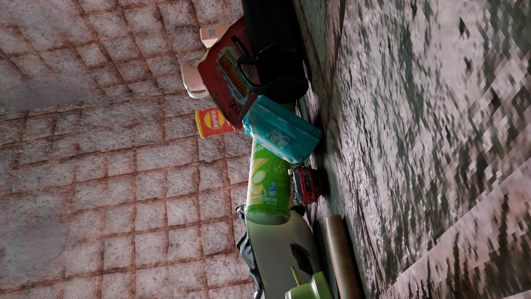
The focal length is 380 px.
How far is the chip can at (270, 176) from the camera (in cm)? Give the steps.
Edges: (264, 146), (254, 223)
True span parallel to the image plane ≈ 12.5 cm
Span in pixels = √((264 − 254)² + (223 − 146)²) = 78 px
Depth = focal length × true span / span in pixels = 380 × 12.5 / 78 = 60.9 cm
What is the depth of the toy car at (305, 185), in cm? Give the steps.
Edges: (301, 165), (309, 204)
True span parallel to the image plane ≈ 5.5 cm
Span in pixels = √((309 − 301)² + (204 − 165)²) = 40 px
Depth = focal length × true span / span in pixels = 380 × 5.5 / 40 = 52.2 cm
